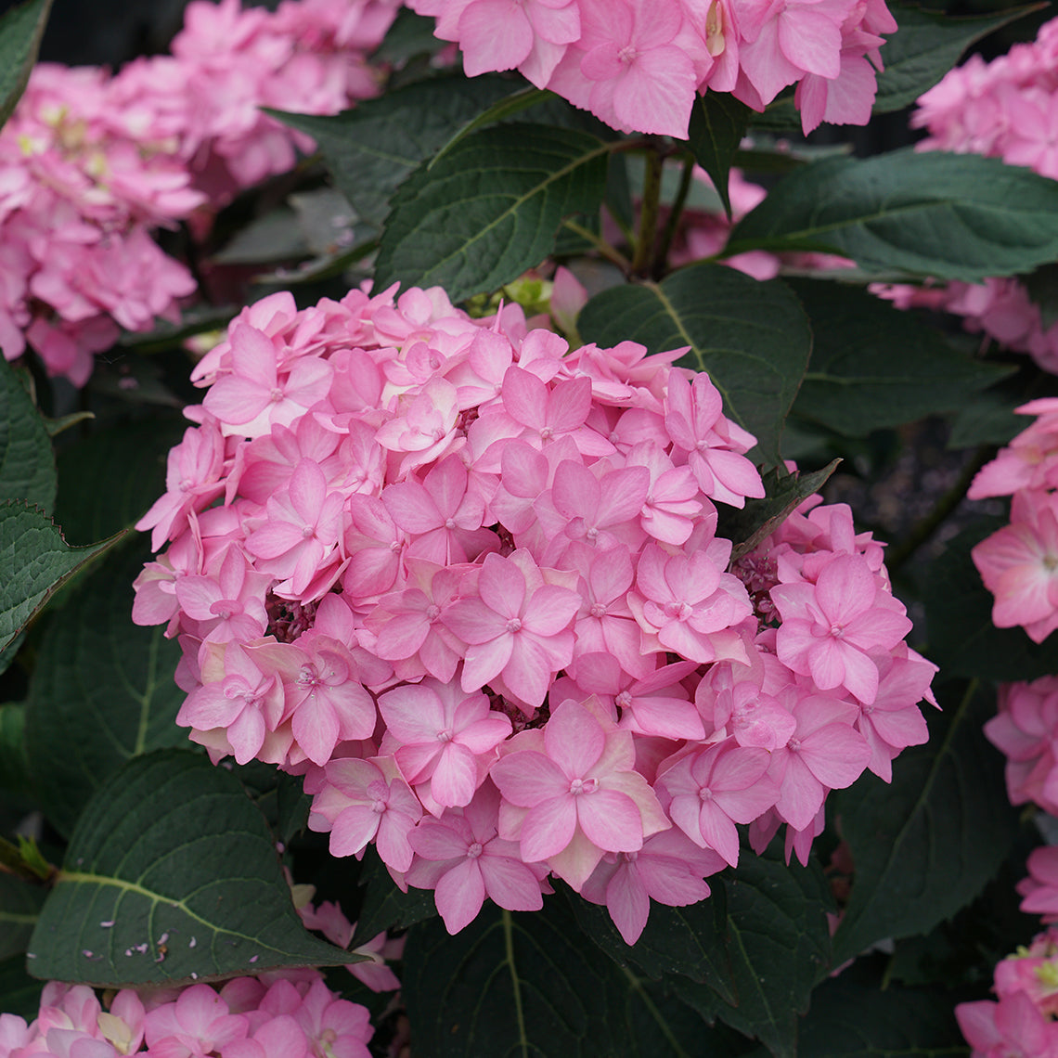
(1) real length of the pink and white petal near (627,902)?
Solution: approximately 1.6 cm
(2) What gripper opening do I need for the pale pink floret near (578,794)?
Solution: approximately 3.1 cm
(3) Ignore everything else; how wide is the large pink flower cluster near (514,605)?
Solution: approximately 16.0 cm
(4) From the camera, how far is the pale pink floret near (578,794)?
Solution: approximately 29.1 cm
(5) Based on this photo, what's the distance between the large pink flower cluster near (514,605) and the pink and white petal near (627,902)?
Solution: approximately 6.4 cm
